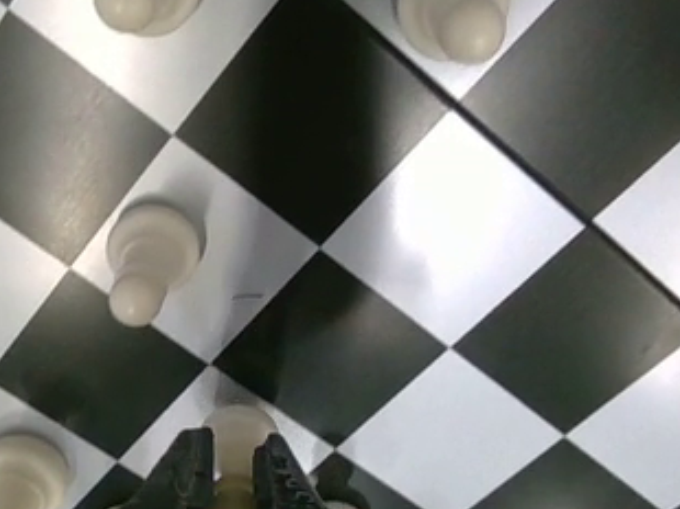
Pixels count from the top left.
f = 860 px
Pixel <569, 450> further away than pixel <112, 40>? Yes.
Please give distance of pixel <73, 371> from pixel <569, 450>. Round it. Roughly 0.10 m.
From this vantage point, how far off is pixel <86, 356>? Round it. Roughly 0.16 m.
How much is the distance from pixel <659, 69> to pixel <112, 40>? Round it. Roughly 0.08 m.
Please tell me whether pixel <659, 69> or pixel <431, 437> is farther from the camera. Pixel <431, 437>.
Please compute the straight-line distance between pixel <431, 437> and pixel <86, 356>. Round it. Roughly 0.07 m.
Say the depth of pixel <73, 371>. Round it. Roughly 0.16 m.
